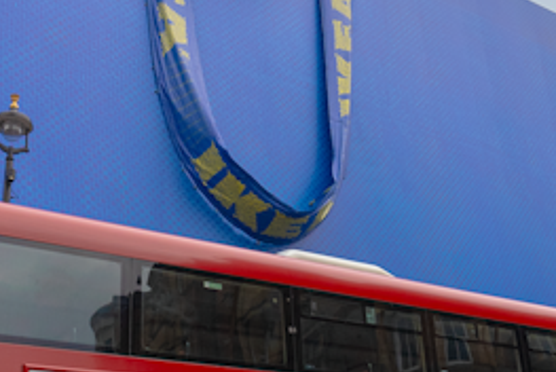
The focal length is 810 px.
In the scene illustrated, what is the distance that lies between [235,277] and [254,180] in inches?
275

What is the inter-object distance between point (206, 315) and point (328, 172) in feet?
30.9

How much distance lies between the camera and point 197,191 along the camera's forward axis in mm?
13598

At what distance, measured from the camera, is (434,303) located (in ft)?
24.0

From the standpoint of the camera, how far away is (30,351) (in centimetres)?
523

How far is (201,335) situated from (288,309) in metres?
0.85

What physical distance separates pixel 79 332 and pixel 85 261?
54 cm

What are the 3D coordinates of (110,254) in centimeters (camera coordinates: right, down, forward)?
(-120, 50, 587)

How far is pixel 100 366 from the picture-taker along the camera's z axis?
17.8ft

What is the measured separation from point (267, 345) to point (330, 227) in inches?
356

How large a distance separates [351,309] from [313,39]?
10.5 metres

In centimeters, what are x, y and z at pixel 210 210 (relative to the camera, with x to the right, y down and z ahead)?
(-113, 42, 1367)

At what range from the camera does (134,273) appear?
5.90m

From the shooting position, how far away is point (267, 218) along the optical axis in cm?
1368

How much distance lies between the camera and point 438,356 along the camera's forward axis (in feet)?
23.1

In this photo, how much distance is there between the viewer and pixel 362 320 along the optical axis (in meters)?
6.81

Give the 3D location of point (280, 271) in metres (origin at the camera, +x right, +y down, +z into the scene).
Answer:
(0.02, 0.71, 6.63)

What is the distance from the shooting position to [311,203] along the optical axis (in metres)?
14.4

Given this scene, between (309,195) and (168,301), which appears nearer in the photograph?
(168,301)
